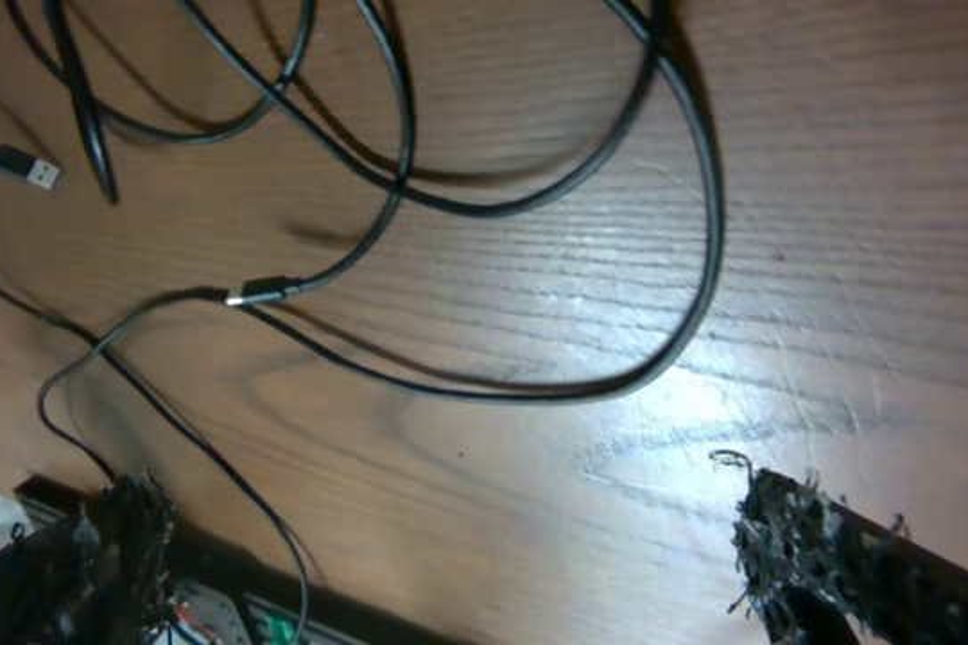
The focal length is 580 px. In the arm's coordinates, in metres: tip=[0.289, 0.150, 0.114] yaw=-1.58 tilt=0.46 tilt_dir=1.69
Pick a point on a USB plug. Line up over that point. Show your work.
USB plug: at (9, 160)
Going straight down, the gripper lands at: (607, 265)
Offset right in the image ≈ -0.307 m
Offset up in the image ≈ 0.008 m
Image right, in the arm's axes = (cos(yaw), sin(yaw)) = (cos(-1.58), sin(-1.58)) = (-0.009, -1.000)
Image up, in the arm's axes = (-sin(yaw), cos(yaw)) = (1.000, -0.009)
Move = offset right × image right + offset up × image up = -0.307 × (-0.009, -1.000) + 0.008 × (1.000, -0.009) = (0.011, 0.307) m
Target = tip + move = (0.289, 0.150) + (0.011, 0.307) = (0.300, 0.457) m
Distance to move = √(0.011² + 0.307²) = 0.307 m
Lined up to begin with (within 0.02 m)? 0.307 ≥ 0.02, so no
